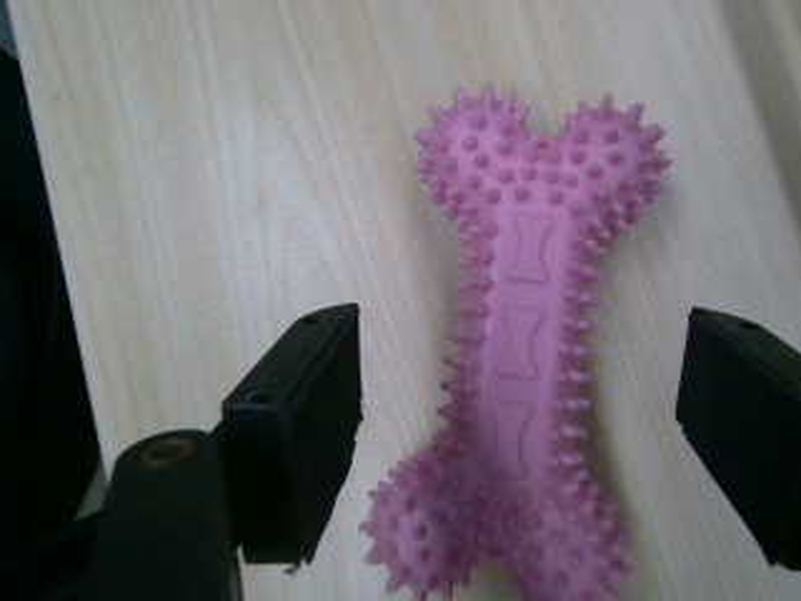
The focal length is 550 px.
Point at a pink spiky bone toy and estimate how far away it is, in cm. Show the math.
Pixel: (496, 497)
Opposite edges: (494, 559), (536, 135)
Size in the image = sqrt((536 - 494)^2 + (559 - 135)^2) = 426 px
True size: about 9.4 cm
Depth = focal length * true size / size in the image = 550 * 9.4 / 426 = 12.1 cm
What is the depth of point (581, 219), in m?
0.123
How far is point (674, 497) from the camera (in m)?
0.138
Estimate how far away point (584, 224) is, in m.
0.123
